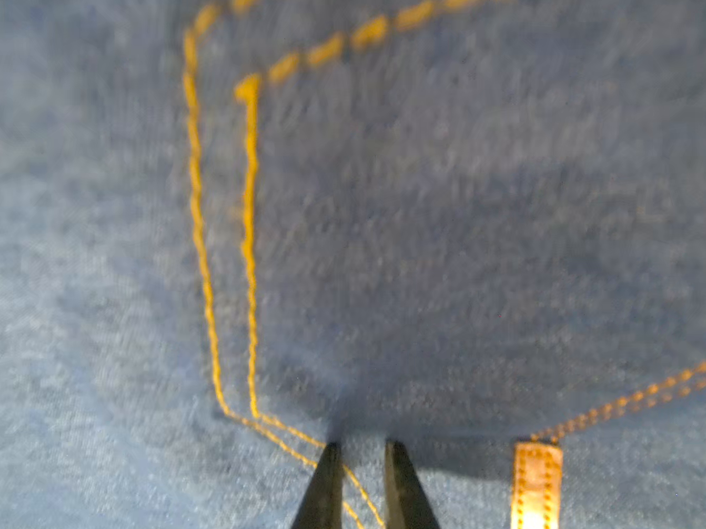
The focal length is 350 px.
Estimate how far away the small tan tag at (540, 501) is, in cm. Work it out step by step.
Real size ≈ 1.2 cm
Edges: (513, 500), (560, 502)
Size in the image = √((560 - 513)² + (502 - 500)²) = 47 px
Distance from the camera = focal length × real size / size in the image = 350 × 1.2 / 47 = 8.9 cm
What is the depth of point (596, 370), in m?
0.075
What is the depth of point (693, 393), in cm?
7.3
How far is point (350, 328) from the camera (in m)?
0.079
